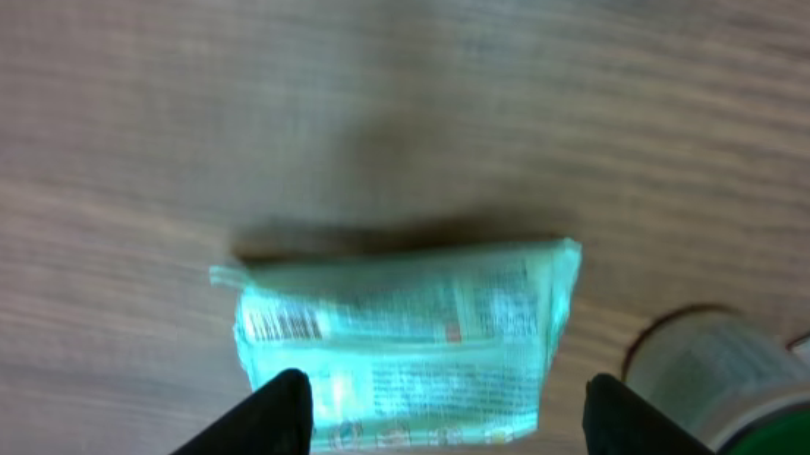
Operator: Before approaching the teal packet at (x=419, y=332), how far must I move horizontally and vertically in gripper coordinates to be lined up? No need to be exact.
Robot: Go 1 centimeter left and 3 centimeters down.
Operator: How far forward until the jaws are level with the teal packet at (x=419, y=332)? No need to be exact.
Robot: 5 centimeters ahead.
